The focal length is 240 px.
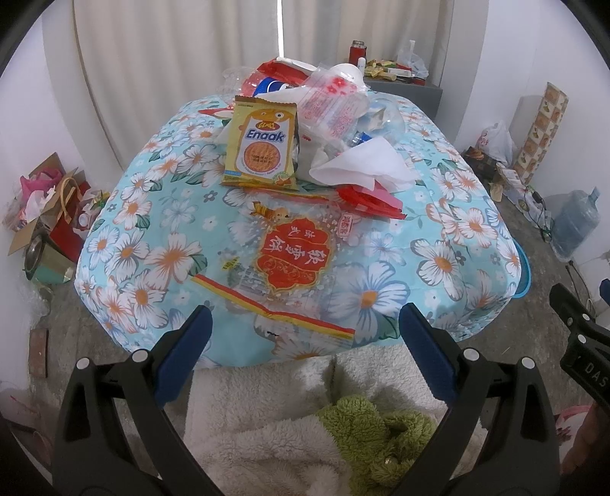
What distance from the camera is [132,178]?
28.8cm

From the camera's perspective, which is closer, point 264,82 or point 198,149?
point 264,82

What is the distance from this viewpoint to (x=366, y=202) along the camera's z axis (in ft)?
0.69

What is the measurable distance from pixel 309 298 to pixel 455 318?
0.14m

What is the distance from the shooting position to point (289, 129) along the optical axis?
232 millimetres

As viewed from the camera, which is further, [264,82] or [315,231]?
[264,82]

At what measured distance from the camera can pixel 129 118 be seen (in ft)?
2.86

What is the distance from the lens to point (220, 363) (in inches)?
6.44

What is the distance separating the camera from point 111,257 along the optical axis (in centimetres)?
20.5

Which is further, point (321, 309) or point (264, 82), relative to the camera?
point (264, 82)

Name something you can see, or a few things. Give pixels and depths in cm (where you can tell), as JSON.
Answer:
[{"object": "flowered tablecloth", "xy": [439, 263], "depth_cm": 20.3}, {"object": "red wrapper", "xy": [370, 200], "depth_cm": 21.4}, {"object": "clear plastic bag", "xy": [282, 260]}, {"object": "yellow snack packet", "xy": [263, 143], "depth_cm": 23.9}]

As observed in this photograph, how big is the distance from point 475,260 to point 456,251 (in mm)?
29

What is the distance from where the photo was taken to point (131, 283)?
7.45 inches

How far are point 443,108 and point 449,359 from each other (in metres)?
1.59

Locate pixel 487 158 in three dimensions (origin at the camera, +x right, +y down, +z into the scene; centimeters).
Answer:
(105.4, -49.2, 99.5)

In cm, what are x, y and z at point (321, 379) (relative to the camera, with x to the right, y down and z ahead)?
(1.6, 13.6, 20.4)

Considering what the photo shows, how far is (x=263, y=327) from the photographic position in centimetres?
16.6

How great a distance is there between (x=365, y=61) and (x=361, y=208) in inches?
42.60
